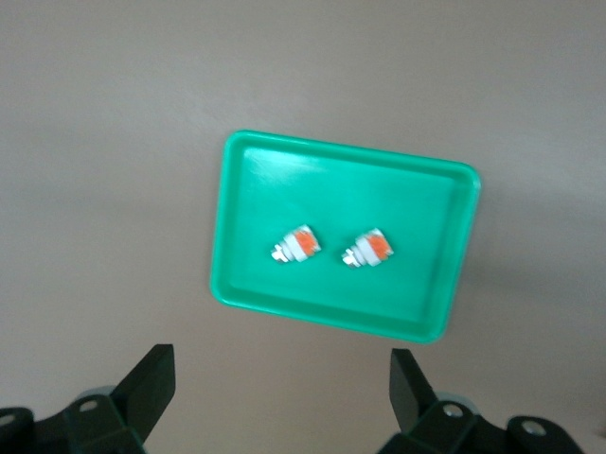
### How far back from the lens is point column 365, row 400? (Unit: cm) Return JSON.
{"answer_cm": 57.1}

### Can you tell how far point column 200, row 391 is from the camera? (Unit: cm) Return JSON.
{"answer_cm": 60.1}

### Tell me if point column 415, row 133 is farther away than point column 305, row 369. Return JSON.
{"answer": false}

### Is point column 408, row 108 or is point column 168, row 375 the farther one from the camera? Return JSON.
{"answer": "point column 408, row 108"}

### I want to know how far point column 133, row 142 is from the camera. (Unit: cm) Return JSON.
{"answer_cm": 53.0}

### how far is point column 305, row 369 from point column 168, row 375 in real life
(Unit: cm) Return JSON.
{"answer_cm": 45.8}

